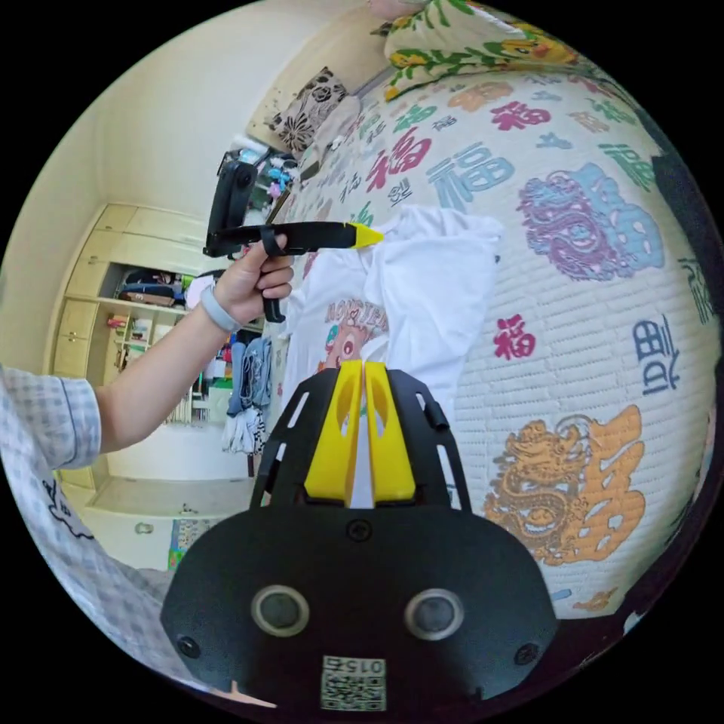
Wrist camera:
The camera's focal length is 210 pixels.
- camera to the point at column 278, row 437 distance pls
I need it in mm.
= 74
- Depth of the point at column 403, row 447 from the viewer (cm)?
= 7.1
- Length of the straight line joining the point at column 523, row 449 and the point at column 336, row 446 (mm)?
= 183
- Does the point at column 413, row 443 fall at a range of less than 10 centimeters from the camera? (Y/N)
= Y
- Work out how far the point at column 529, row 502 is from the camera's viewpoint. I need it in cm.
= 13.3
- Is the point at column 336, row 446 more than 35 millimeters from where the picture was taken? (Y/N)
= Y
